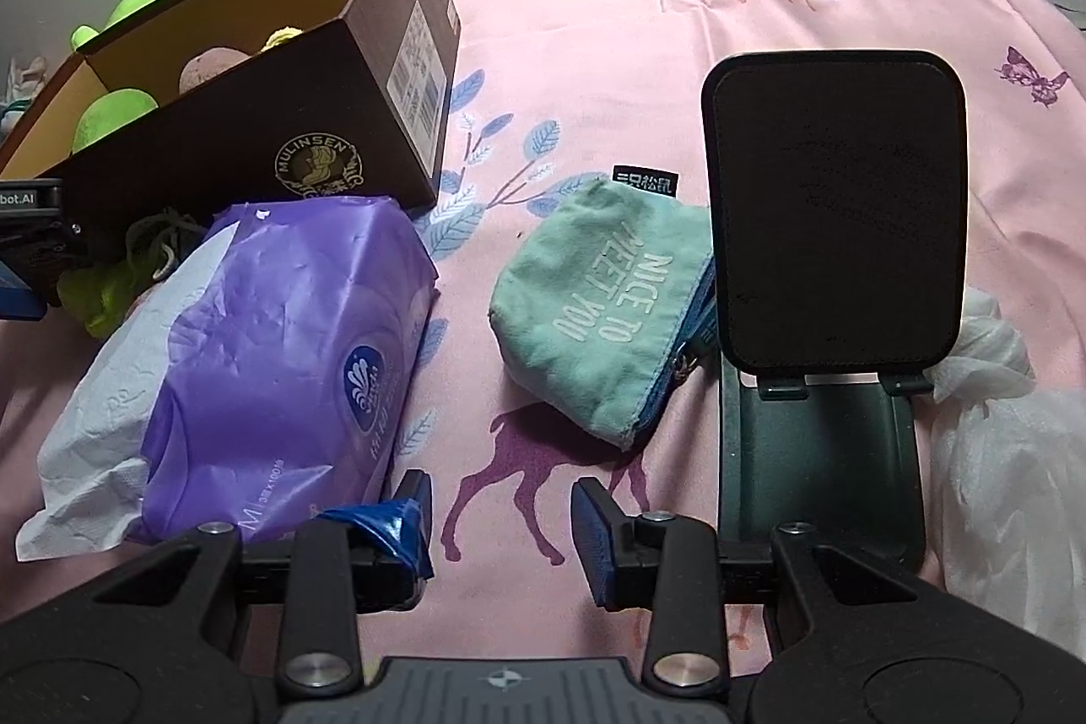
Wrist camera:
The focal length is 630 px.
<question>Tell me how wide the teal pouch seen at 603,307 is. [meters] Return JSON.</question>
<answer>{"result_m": 0.079}</answer>
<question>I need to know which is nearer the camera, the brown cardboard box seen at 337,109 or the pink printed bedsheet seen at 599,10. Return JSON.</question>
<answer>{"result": "brown cardboard box"}</answer>
